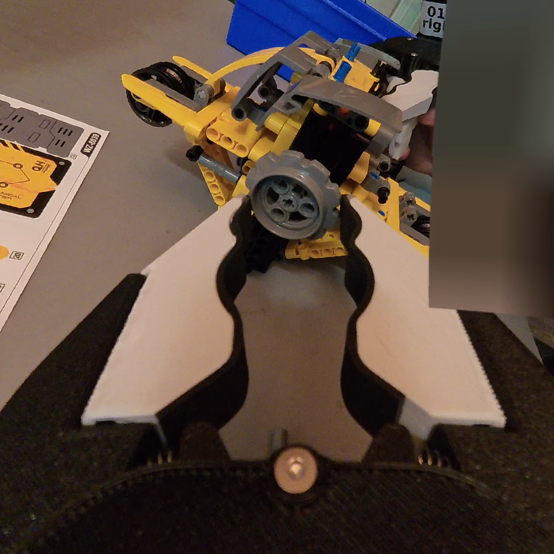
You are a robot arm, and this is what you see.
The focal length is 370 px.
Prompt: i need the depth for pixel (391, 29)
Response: 21.0 in

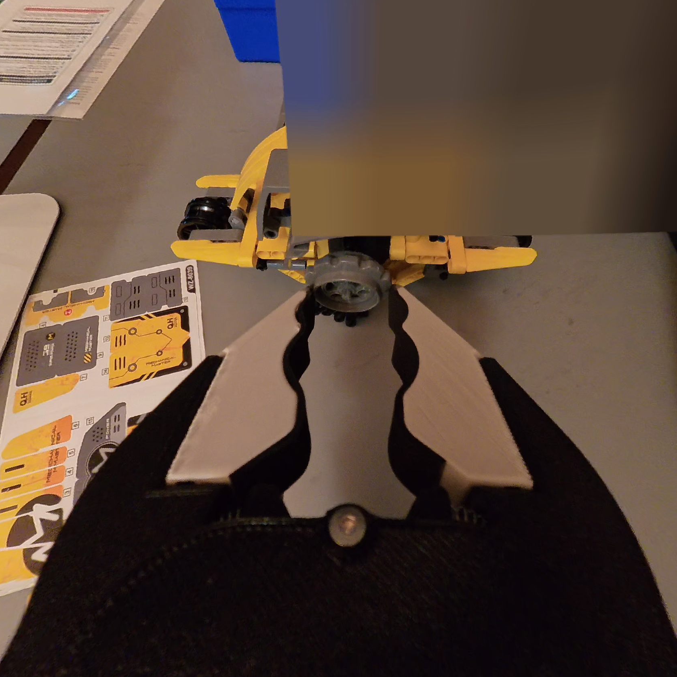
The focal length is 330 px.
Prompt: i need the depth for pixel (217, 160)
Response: 12.2 in

